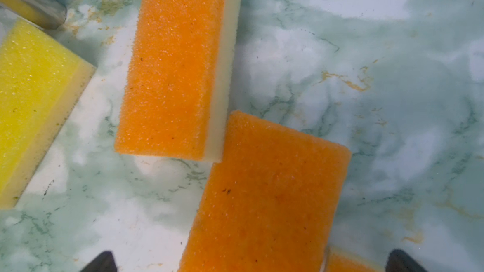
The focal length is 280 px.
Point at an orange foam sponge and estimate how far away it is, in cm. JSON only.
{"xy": [254, 251], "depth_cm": 13.7}
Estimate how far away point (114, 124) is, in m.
0.197
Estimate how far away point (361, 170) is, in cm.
15.3
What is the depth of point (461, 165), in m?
0.143
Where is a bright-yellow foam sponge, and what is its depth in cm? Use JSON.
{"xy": [12, 115], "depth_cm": 19.2}
